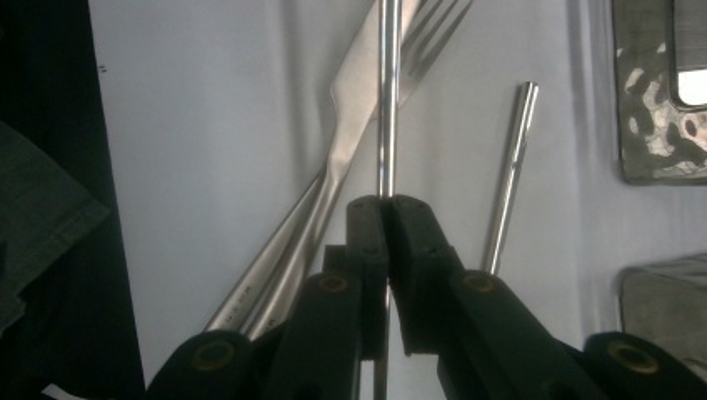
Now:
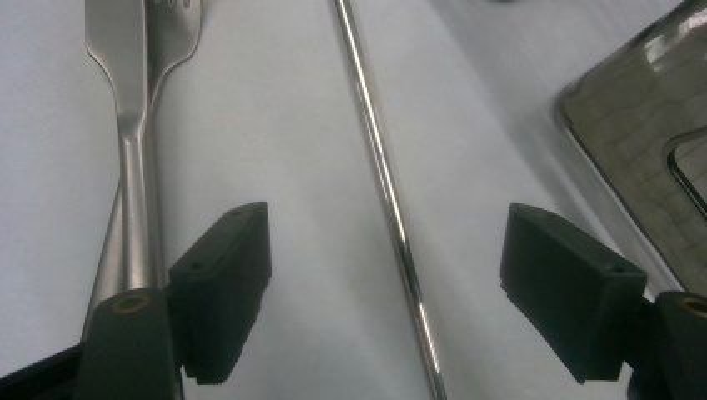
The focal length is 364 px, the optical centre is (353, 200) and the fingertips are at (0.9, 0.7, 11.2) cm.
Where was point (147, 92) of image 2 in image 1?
[363, 132]
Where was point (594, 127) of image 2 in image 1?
[638, 309]
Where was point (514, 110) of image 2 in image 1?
[590, 267]
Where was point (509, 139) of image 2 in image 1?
[577, 285]
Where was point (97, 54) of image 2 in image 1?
[336, 93]
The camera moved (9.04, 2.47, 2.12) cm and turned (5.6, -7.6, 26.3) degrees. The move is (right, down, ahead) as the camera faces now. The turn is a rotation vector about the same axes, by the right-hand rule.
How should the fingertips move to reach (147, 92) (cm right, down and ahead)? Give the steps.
In image 1: (363, 132)
Lens distortion: small
With the camera's turn undone = (363, 132) rotated by (-5.6, 7.6, -26.3) degrees = (386, 158)
Disparity in x = 386 - 147 = 239 px
Pixels from centre = 386 - 353 = 33 px
Depth = (focal length × move right - pixels from centre × move ahead) / disparity = (364 × 9.04 - 33 × 2.12) / 239 = (3290.56 - 69.96) / 239 = 3220.6 / 239 = 13.5 cm
Right of the camera = (x - centre x) × depth / focal length = (147 - 353) × 13.5 / 364 = -7.6 cm
Down from the camera = (y - centre y) × depth / focal length = (92 - 200) × 13.5 / 364 = -4.0 cm
From the fingertips = (right, down, depth) - fingertips = (-7.6, -4.0, 13.5) - (0.9, 0.7, 11.2) = (-8.5, -4.7, 2.3) cm
Would the fingertips close on that exact spot? no
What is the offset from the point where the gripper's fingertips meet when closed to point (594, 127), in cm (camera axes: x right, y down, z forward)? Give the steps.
In image 1: (638, 309)
Lens distortion: small
With the camera's turn undone = (638, 309) rotated by (-5.6, 7.6, -26.3) degrees = (762, 192)
Disparity in x = 762 - 594 = 168 px
Pixels from centre = 762 - 353 = 409 px
Depth = (focal length × move right - pixels from centre × move ahead) / disparity = (364 × 9.04 - 409 × 2.12) / 168 = (3290.56 - 867.08) / 168 = 2423.48 / 168 = 14.4 cm
Right of the camera ≈ 9.7 cm
Down from the camera ≈ -2.9 cm
From the fingertips = (right, down, depth) - fingertips = (9.7, -2.9, 14.4) - (0.9, 0.7, 11.2) = (8.8, -3.6, 3.2) cm
Would the fingertips close on that exact spot? no
